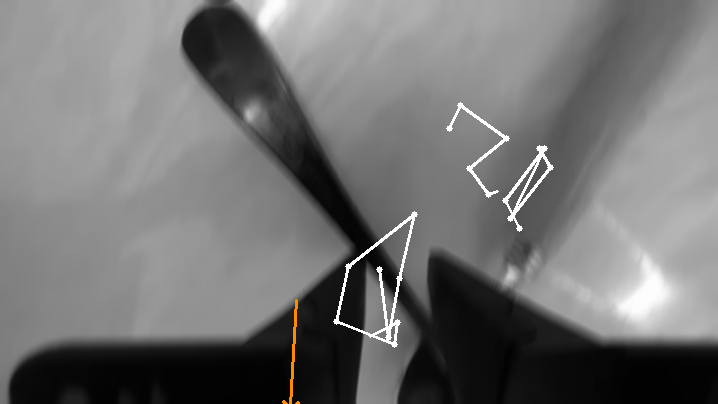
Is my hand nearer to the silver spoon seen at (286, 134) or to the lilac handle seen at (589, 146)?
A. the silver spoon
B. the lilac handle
A
